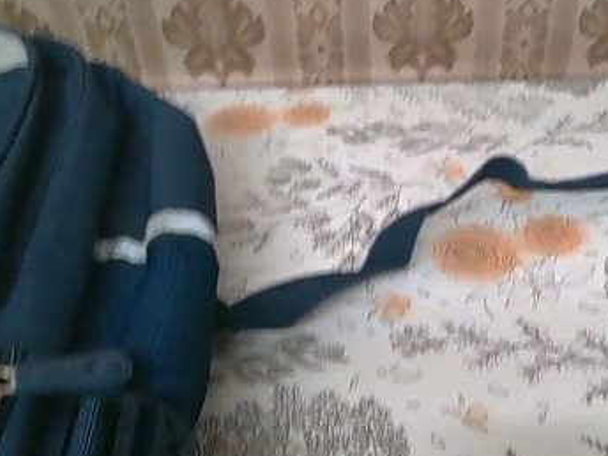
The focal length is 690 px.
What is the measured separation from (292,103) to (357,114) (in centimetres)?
4.4

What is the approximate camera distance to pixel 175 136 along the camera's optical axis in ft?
1.009

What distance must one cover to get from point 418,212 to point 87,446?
0.624 ft

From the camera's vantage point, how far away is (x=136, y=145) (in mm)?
309

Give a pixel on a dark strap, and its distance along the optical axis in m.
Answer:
(400, 239), 0.320 m

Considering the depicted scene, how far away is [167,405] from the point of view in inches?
8.17

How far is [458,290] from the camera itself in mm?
304

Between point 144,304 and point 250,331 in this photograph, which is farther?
point 250,331

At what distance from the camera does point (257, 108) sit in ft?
1.468

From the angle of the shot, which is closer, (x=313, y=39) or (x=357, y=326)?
(x=357, y=326)

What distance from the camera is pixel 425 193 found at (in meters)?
0.363

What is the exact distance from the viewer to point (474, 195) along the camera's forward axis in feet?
1.180

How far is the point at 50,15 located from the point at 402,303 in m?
0.328

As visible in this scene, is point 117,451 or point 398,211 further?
point 398,211

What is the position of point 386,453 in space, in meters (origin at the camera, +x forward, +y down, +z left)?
(0.244, 0.082, -0.030)

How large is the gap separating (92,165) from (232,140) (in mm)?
144

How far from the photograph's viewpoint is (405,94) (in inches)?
17.60

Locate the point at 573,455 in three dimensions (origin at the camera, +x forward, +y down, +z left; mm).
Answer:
(234, 82, -97)
